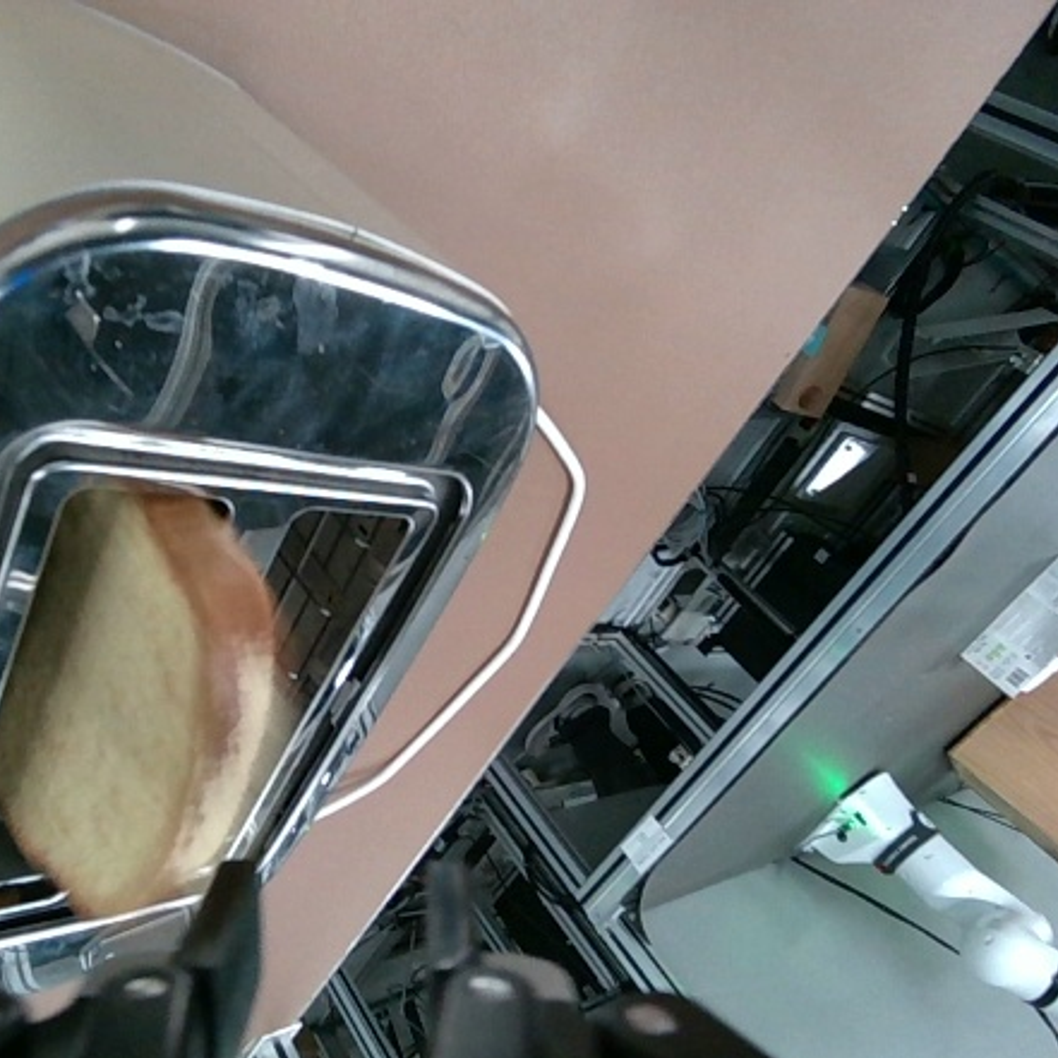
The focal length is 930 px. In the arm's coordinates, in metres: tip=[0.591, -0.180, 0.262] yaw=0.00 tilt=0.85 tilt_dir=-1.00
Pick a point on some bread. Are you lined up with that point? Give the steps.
Bread: pixel (125, 749)
Going straight down, the gripper lands at: (230, 718)
Offset right in the picture ≈ -0.021 m
Offset up in the picture ≈ -0.017 m
Picture right, in the arm's axes = (cos(yaw), sin(yaw)) = (cos(0.00), sin(0.00)) = (1.000, 0.000)
Picture up, in the arm's axes = (-sin(yaw), cos(yaw)) = (0.000, 1.000)
Move = offset right * picture right + offset up * picture up = -0.021 * (1.000, 0.000) + (-0.017) * (0.000, 1.000) = (-0.021, -0.017) m
Goal = tip + move = (0.591, -0.180) + (-0.021, -0.017) = (0.570, -0.197) m
Distance to move = sqrt((-0.021)^2 + (-0.017)^2) = 0.027 m
Lined up (within 0.02 m)? 0.027 >= 0.02, so no
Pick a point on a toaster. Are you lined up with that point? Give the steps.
Toaster: pixel (51, 269)
Going straight down, the gripper lands at: (230, 718)
Offset right in the picture ≈ -0.003 m
Offset up in the picture ≈ 0.085 m
Picture right, in the arm's axes = (cos(yaw), sin(yaw)) = (cos(0.00), sin(0.00)) = (1.000, 0.000)
Picture up, in the arm's axes = (-sin(yaw), cos(yaw)) = (0.000, 1.000)
Move = offset right * picture right + offset up * picture up = -0.003 * (1.000, 0.000) + 0.085 * (0.000, 1.000) = (-0.003, 0.085) m
Goal = tip + move = (0.591, -0.180) + (-0.003, 0.085) = (0.588, -0.095) m
Distance to move = sqrt((-0.003)^2 + 0.085^2) = 0.085 m
Lined up (within 0.02 m)? 0.085 >= 0.02, so no
